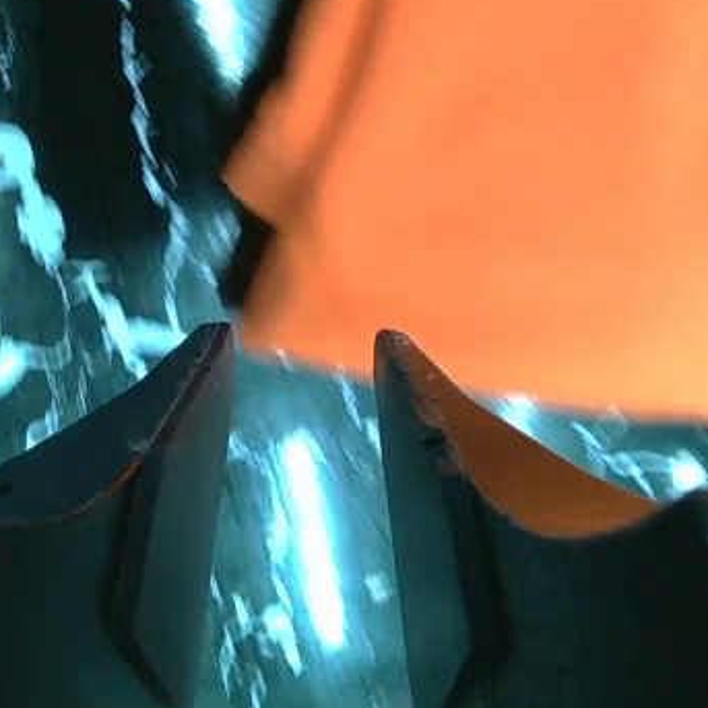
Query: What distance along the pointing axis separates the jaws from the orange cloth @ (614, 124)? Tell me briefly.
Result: The orange cloth @ (614, 124): 3.8 centimeters.
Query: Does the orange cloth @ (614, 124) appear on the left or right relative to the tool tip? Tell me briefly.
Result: Easy: right.
